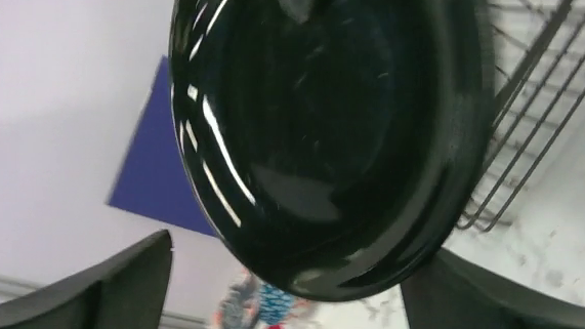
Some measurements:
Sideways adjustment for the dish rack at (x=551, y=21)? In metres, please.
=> right by 0.181
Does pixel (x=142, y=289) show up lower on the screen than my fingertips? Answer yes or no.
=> Yes.
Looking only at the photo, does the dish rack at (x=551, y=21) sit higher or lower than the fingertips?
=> Higher.
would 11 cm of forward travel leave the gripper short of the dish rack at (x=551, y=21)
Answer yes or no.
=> Yes.
